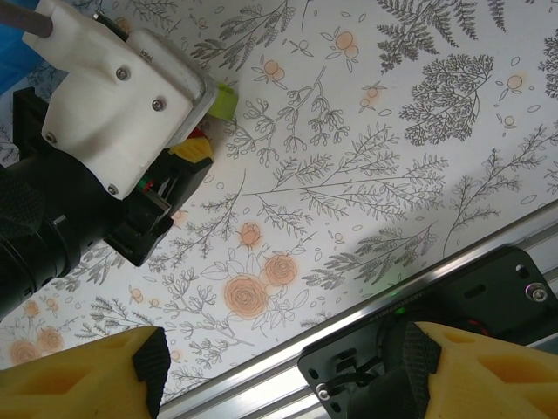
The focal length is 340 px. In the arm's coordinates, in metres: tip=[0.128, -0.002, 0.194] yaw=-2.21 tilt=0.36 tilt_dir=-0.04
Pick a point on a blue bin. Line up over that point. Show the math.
Blue bin: pixel (18, 58)
Where the gripper would land: (331, 221)
Error right in the image ≈ -0.237 m
Error up in the image ≈ 0.130 m
Image right, in the arm's axes = (cos(yaw), sin(yaw)) = (cos(-2.21), sin(-2.21)) = (-0.597, -0.803)
Image up, in the arm's axes = (-sin(yaw), cos(yaw)) = (0.803, -0.597)
Move = error right × image right + error up × image up = -0.237 × (-0.597, -0.803) + 0.130 × (0.803, -0.597) = (0.246, 0.113) m
New position = tip + move = (0.128, -0.002) + (0.246, 0.113) = (0.374, 0.111) m
Length of the move = √(0.246² + 0.113²) = 0.271 m
Lined up before moving (within 0.02 m)? 0.271 ≥ 0.02, so no
